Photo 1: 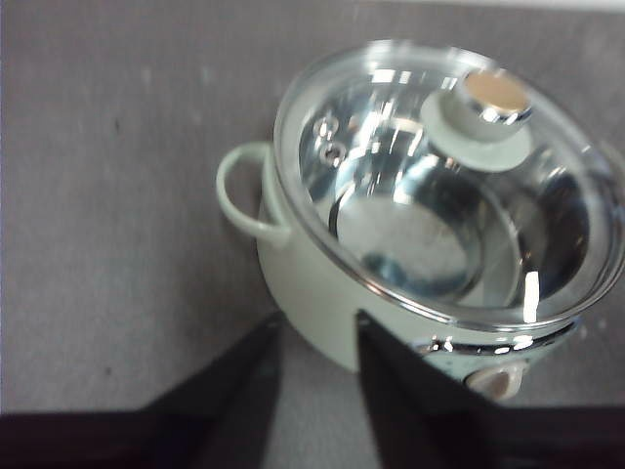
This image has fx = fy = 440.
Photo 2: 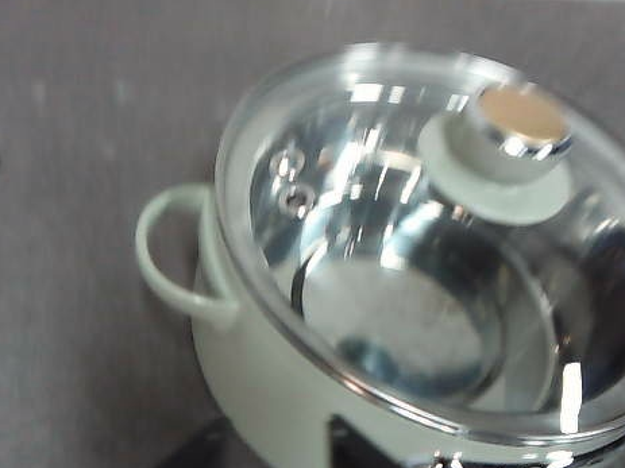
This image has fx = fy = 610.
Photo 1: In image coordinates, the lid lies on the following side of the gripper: right.
